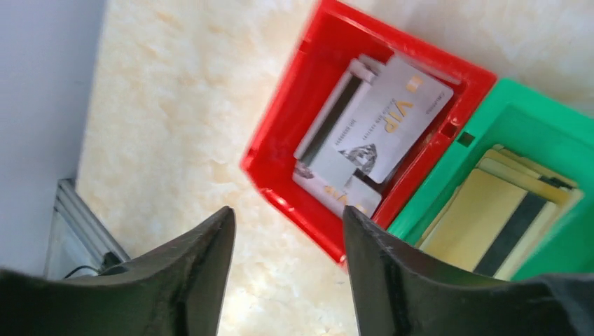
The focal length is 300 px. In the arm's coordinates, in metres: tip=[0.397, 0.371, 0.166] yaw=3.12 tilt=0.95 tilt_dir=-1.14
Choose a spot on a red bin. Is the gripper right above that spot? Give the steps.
Red bin: pixel (280, 140)
Spot straight below the gripper: (364, 190)
Error right in the picture ≈ -0.063 m
Error up in the picture ≈ 0.041 m
Picture right, in the arm's axes = (cos(yaw), sin(yaw)) = (cos(3.12), sin(3.12)) = (-1.000, 0.022)
Picture up, in the arm's axes = (-sin(yaw), cos(yaw)) = (-0.022, -1.000)
Move = error right · picture right + error up · picture up = -0.063 · (-1.000, 0.022) + 0.041 · (-0.022, -1.000) = (0.062, -0.042) m
Target = tip + move = (0.397, 0.371) + (0.062, -0.042) = (0.459, 0.329) m
Length of the move = √(0.062² + (-0.042)²) = 0.075 m
Lined up (within 0.02 m)? 0.075 ≥ 0.02, so no
